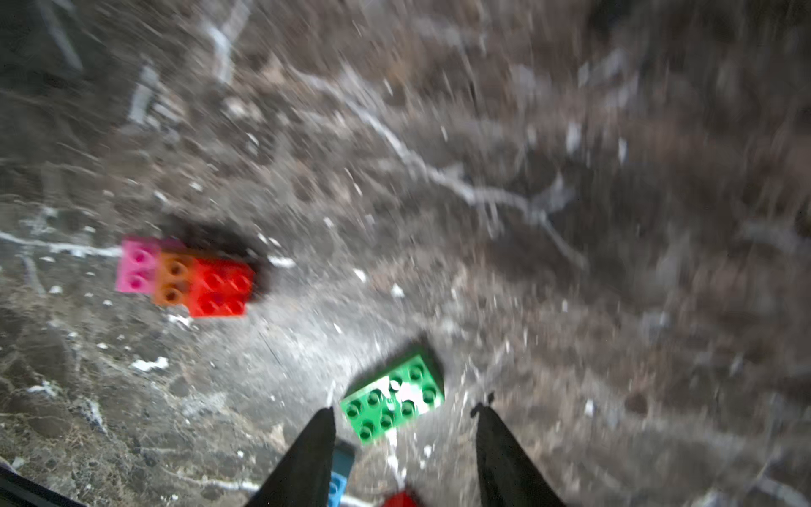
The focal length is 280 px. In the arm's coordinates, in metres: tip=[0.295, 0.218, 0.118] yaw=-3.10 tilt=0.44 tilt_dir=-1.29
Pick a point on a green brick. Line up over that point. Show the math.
Green brick: pixel (395, 398)
Going straight down, the gripper lands at: (419, 331)
Error right in the image ≈ -0.015 m
Error up in the image ≈ -0.036 m
Image right, in the arm's axes = (cos(yaw), sin(yaw)) = (cos(-3.10), sin(-3.10)) = (-0.999, -0.042)
Image up, in the arm's axes = (-sin(yaw), cos(yaw)) = (0.042, -0.999)
Move = error right × image right + error up × image up = -0.015 × (-0.999, -0.042) + (-0.036) × (0.042, -0.999) = (0.013, 0.037) m
New position = tip + move = (0.295, 0.218) + (0.013, 0.037) = (0.308, 0.255) m
Length of the move = √(0.013² + 0.037²) = 0.039 m
Lined up already (within 0.02 m)? 0.039 ≥ 0.02, so no
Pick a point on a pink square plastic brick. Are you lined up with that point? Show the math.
Pink square plastic brick: pixel (139, 249)
Going straight down, the gripper lands at: (419, 331)
Error right in the image ≈ -0.178 m
Error up in the image ≈ 0.052 m
Image right, in the arm's axes = (cos(yaw), sin(yaw)) = (cos(-3.10), sin(-3.10)) = (-0.999, -0.042)
Image up, in the arm's axes = (-sin(yaw), cos(yaw)) = (0.042, -0.999)
Move = error right × image right + error up × image up = -0.178 × (-0.999, -0.042) + 0.052 × (0.042, -0.999) = (0.180, -0.044) m
New position = tip + move = (0.295, 0.218) + (0.180, -0.044) = (0.475, 0.174) m
Length of the move = √(0.180² + (-0.044)²) = 0.185 m
Lined up (within 0.02 m)? 0.185 ≥ 0.02, so no
